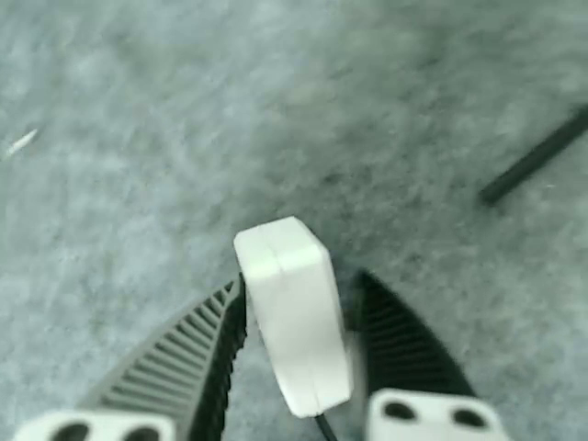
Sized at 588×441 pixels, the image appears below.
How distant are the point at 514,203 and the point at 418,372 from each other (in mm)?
69

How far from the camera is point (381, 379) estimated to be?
8.5 centimetres

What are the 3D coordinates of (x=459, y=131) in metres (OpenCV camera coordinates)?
(0.048, -0.026, 0.119)

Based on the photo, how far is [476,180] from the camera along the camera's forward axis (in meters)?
0.124

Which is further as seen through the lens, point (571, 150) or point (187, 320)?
point (571, 150)

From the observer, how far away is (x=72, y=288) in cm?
12.5

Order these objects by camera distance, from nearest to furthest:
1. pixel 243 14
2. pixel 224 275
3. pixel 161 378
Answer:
1. pixel 161 378
2. pixel 243 14
3. pixel 224 275

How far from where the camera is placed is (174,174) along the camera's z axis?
11.7cm

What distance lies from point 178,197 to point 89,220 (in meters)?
0.026

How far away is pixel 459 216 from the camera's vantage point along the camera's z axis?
0.419 feet

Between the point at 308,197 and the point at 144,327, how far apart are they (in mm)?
66

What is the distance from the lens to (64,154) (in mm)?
113

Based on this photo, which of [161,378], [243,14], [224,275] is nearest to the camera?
[161,378]

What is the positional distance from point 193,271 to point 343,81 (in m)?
0.071

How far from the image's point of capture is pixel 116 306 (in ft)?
0.420

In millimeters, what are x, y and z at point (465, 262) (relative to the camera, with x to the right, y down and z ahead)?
(55, 13, 133)

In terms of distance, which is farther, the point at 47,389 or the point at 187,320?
the point at 47,389

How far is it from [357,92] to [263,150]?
0.030m

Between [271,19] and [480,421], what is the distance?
3.95 inches

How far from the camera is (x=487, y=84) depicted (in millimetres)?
115

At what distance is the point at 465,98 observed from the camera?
0.116 meters

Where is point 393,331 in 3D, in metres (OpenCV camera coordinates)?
(0.024, 0.026, 0.100)
